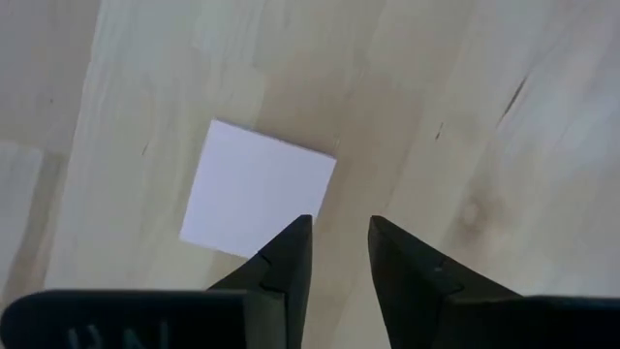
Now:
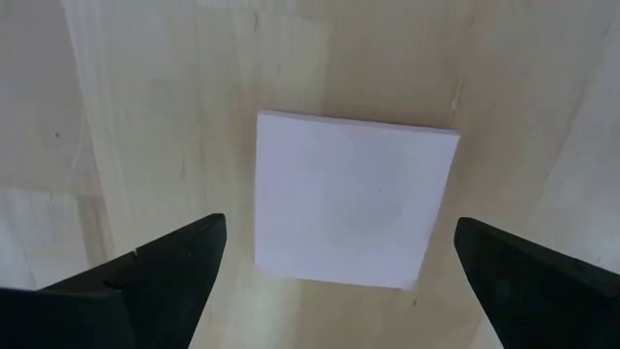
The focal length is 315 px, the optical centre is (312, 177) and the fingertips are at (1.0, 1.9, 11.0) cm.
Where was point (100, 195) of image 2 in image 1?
[67, 155]
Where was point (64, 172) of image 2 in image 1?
[44, 130]
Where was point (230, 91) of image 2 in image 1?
[196, 102]
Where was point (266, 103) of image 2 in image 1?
[219, 115]
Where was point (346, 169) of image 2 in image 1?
[264, 170]
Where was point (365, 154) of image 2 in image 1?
[278, 162]
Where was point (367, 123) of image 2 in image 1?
[283, 142]
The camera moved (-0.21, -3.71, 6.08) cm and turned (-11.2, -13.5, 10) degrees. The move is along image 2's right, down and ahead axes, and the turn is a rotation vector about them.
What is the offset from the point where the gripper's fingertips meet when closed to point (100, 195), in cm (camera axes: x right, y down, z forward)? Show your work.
In image 1: (67, 155)
Lens distortion: small
With the camera's turn undone = (67, 155) rotated by (11.2, 13.5, -10) degrees = (161, 131)
Parallax in y = 131 − 195 = -64 px
Pixels from centre = 131 − 177 = -46 px
Depth = (focal length × move down − pixels from centre × move ahead) ÷ parallax = (315 × (-3.71) − (-46) × 6.08) ÷ (-64) = (-1168.65 − (-279.68)) ÷ (-64) = -888.97 ÷ (-64) = 13.9 cm
Right of the camera = (x − centre x) × depth ÷ focal length = (100 − 312) × 13.9 ÷ 315 = -9.4 cm
Down from the camera = (y − centre y) × depth ÷ focal length = (195 − 177) × 13.9 ÷ 315 = 0.8 cm
Offset = (right, down, depth) − fingertips = (-9.4, 0.8, 13.9) − (1.0, 1.9, 11.0) = (-10.4, -1.1, 2.9) cm
Is that point where the fingertips would close? no
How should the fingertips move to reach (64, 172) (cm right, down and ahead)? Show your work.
In image 1: (44, 130)
Lens distortion: small
With the camera's turn undone = (44, 130) rotated by (11.2, 13.5, -10) degrees = (138, 113)
Parallax in x = 138 − 64 = 74 px
Pixels from centre = 138 − 312 = -174 px
Depth = (focal length × move right − pixels from centre × move ahead) ÷ parallax = (315 × (-0.21) − (-174) × 6.08) ÷ 74 = (-66.15 − (-1057.92)) ÷ 74 = 991.77 ÷ 74 = 13.4 cm
Right of the camera ≈ -10.7 cm
Down from the camera ≈ -0.2 cm
Offset = (right, down, depth) − fingertips = (-10.7, -0.2, 13.4) − (1.0, 1.9, 11.0) = (-11.7, -2.1, 2.4) cm
Is that point where the fingertips would close? no
